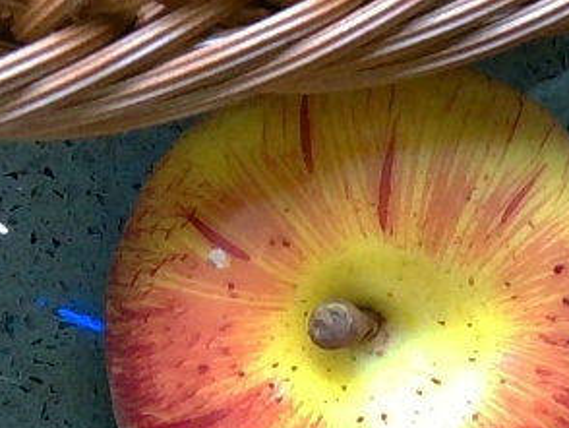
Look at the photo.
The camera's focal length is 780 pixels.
depth at point x=527, y=78 (mm) ... 160
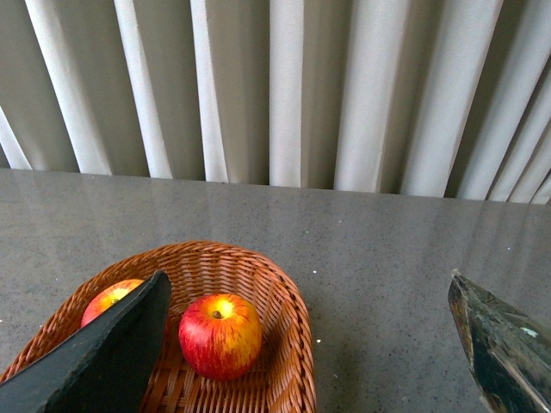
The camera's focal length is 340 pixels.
depth at point x=514, y=400 (mm) ... 74
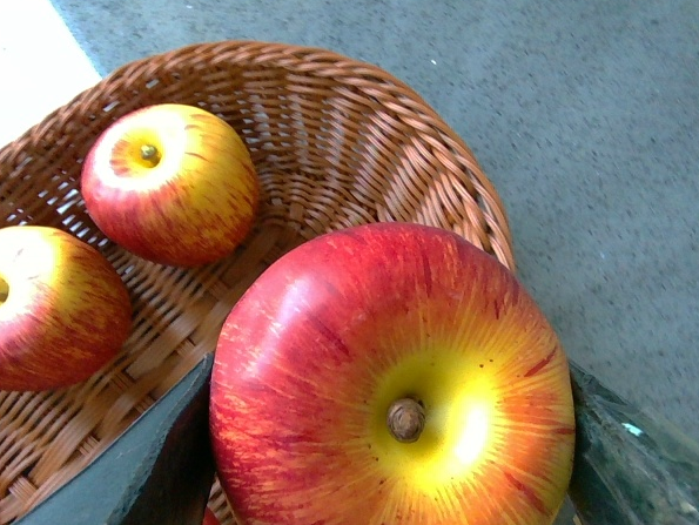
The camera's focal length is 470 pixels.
depth at point x=623, y=450 (mm) ... 72
